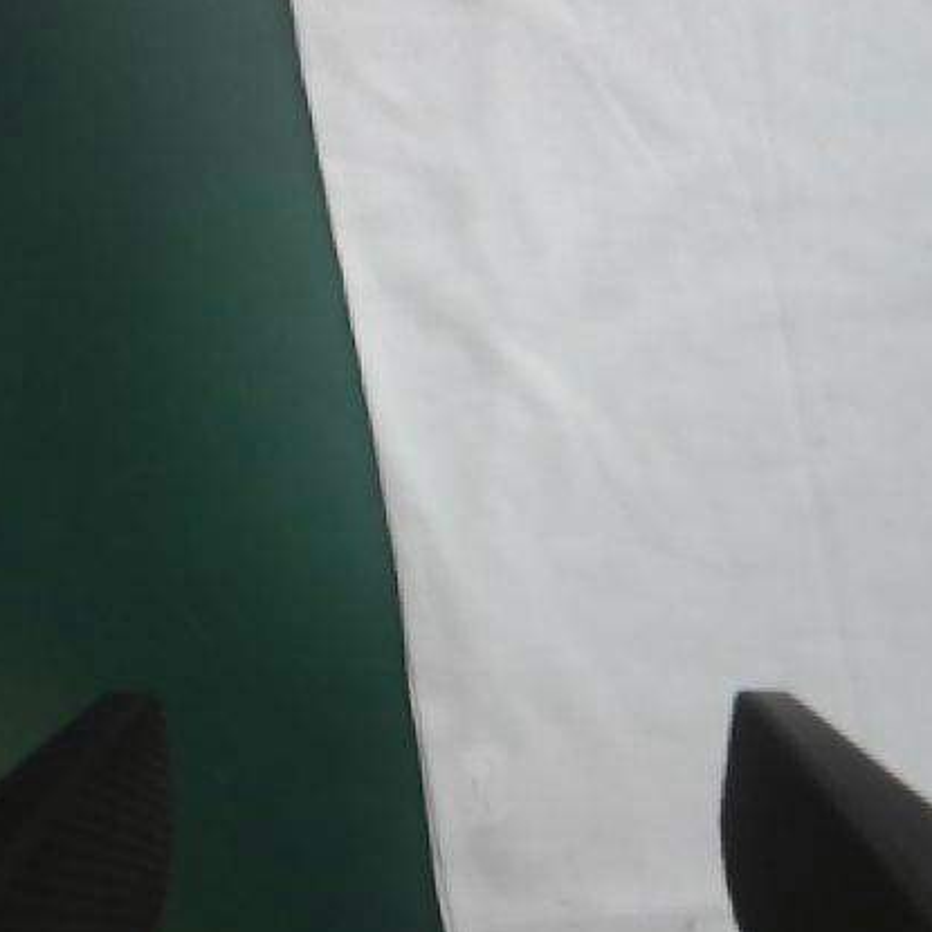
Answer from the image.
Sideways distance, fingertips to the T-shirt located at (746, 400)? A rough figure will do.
Right: 9 centimetres.

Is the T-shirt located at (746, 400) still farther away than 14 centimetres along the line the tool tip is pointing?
Yes.

